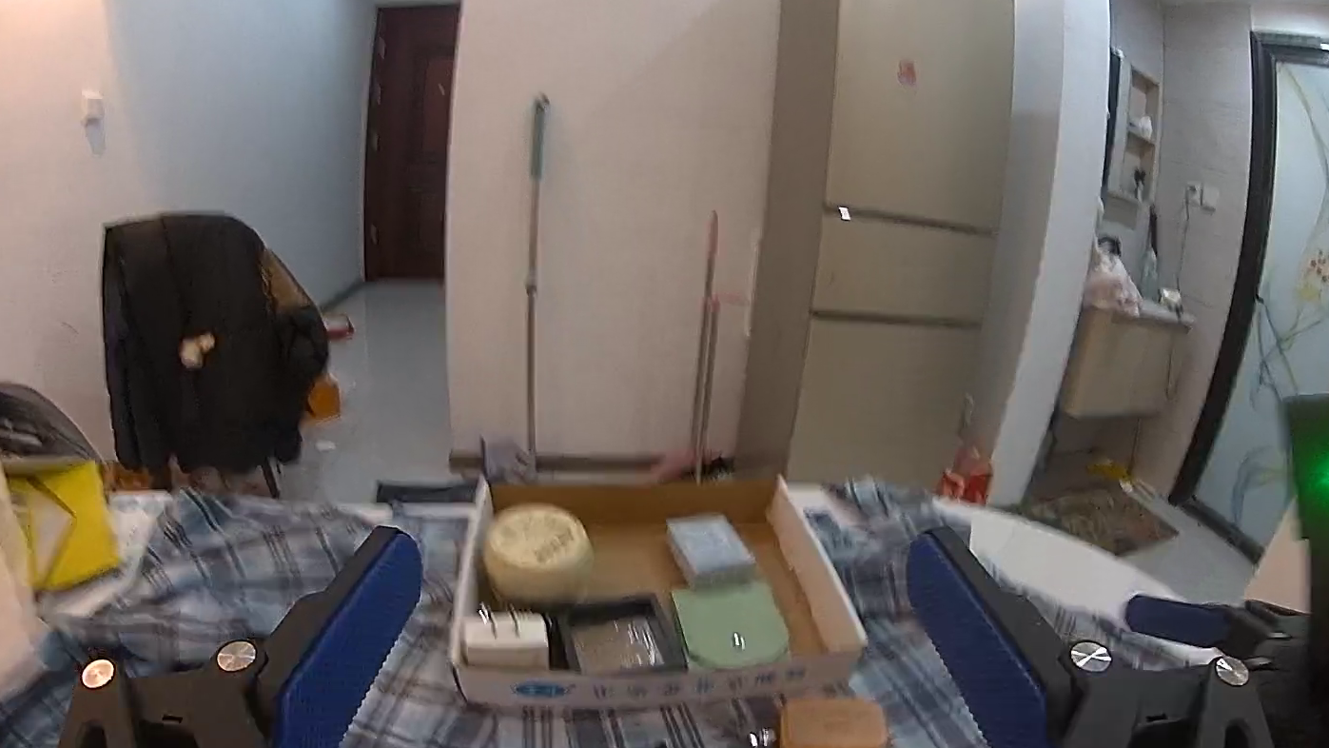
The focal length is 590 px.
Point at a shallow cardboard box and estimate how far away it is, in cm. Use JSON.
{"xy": [814, 576], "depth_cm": 38.7}
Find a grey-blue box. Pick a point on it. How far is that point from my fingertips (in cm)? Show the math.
Where the fingertips would meet: at (664, 513), depth ≈ 13.1 cm
Grey-blue box: at (710, 547), depth ≈ 40.9 cm
Forward = object depth - fingertip depth = 40.9 - 13.1 = 27.8 cm
Right of the fingertips ≈ 3.3 cm
Down from the fingertips ≈ 10.1 cm
Distance = √(forward² + right² + down²) = √(27.8² + 3.3² + 10.1²) = 29.8 cm
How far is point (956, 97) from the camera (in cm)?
119.5
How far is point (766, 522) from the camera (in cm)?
47.5
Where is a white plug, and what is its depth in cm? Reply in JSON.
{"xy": [505, 639], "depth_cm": 28.1}
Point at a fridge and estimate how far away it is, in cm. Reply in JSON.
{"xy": [895, 176], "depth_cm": 125.2}
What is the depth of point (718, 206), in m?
1.709
